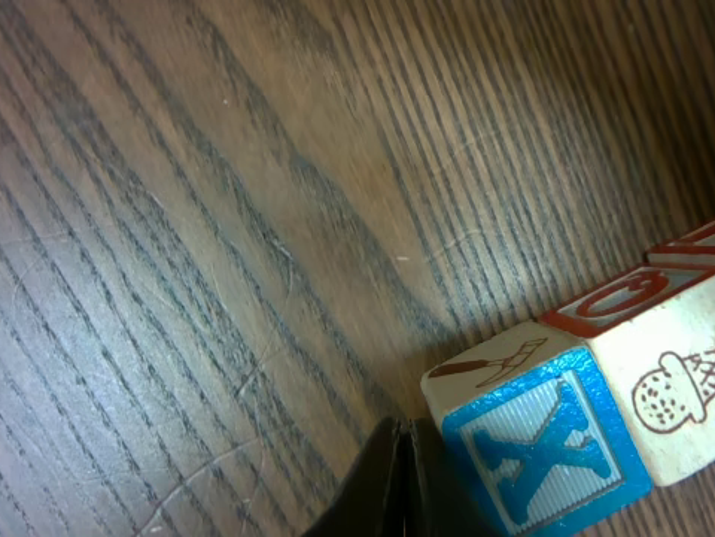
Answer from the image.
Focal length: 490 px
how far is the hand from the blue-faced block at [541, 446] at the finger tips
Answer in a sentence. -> The straight-line distance between the gripper tips and the blue-faced block at [541, 446] is 0.028 m.
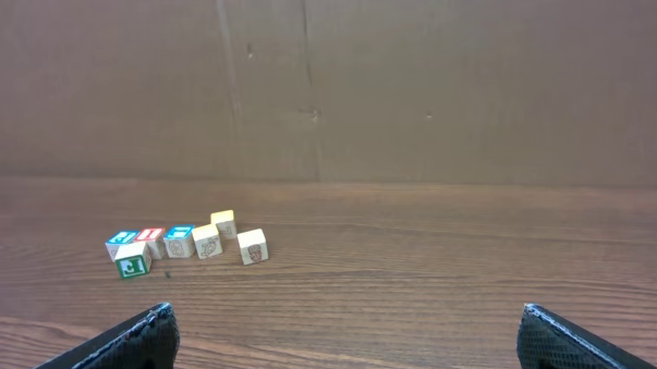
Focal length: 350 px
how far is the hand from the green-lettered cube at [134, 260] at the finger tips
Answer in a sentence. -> The straight-line distance between the gripper tips and the green-lettered cube at [134, 260] is 0.409 m.
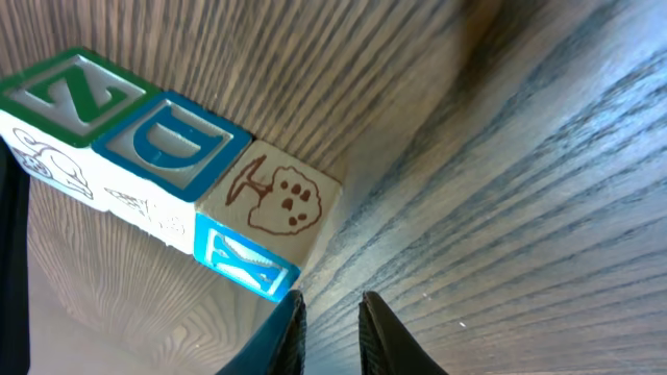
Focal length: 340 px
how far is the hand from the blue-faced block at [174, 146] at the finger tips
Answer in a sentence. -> The straight-line distance between the gripper tips and the blue-faced block at [174, 146] is 0.062 m.
